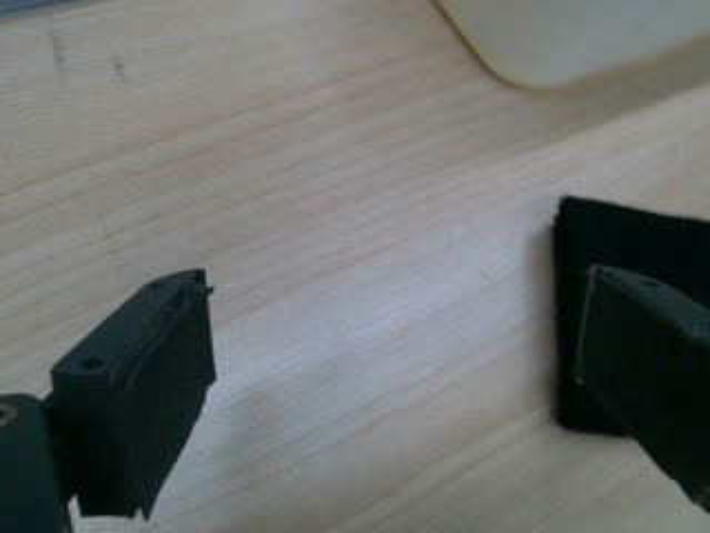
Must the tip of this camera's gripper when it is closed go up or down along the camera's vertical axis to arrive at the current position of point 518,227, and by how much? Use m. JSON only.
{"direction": "up", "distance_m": 0.022}

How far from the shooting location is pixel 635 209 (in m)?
0.18

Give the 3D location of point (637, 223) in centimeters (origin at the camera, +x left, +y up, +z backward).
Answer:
(-10.2, 1.6, -17.5)

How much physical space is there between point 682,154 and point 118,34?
0.24m

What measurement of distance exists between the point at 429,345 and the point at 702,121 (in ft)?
0.53

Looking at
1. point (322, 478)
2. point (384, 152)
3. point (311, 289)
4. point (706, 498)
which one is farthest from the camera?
point (384, 152)

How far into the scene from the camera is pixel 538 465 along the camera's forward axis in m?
0.14

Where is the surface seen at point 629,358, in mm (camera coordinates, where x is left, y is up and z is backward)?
(-49, -16, -86)

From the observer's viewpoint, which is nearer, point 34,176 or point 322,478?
point 322,478

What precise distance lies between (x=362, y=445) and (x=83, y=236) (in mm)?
112

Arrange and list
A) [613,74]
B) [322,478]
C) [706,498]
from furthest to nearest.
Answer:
[613,74], [322,478], [706,498]

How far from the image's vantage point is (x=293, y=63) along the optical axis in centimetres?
19.7

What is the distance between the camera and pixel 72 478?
2.54 inches

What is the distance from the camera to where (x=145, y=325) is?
7.5cm

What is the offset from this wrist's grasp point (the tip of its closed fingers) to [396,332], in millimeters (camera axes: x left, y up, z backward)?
(-5, -13, -41)

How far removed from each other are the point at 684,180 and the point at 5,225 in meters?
0.25

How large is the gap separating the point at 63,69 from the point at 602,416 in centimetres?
22.7

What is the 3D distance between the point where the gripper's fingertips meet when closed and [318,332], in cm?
4.5

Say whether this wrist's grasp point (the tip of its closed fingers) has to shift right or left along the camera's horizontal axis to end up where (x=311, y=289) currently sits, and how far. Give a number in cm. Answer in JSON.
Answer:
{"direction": "left", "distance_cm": 2.2}

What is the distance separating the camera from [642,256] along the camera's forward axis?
0.17 meters

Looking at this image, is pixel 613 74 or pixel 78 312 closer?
pixel 78 312

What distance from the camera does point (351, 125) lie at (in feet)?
0.61

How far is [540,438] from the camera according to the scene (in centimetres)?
14.5

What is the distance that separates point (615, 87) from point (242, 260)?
6.91 inches

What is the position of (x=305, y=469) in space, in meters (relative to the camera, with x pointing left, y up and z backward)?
(0.014, -0.057, -0.135)

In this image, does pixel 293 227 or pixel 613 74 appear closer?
pixel 293 227

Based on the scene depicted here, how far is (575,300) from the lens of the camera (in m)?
0.16
